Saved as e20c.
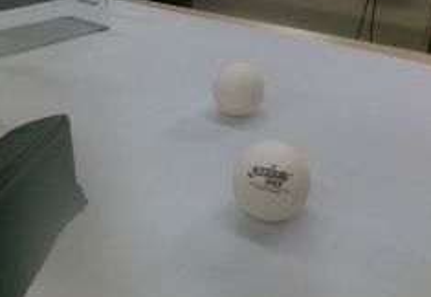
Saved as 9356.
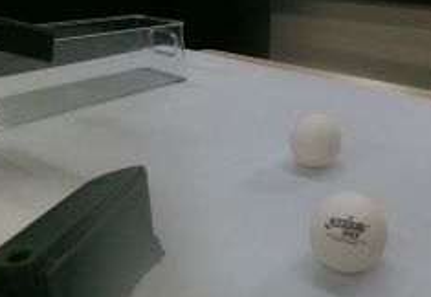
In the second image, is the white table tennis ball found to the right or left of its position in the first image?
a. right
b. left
a
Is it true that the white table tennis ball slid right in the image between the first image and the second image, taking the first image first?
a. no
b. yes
b
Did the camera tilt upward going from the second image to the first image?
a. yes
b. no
b
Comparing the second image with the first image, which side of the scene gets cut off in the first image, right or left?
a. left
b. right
a
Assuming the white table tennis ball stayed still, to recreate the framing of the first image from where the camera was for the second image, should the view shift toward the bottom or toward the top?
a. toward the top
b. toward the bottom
b
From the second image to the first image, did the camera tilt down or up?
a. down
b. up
a
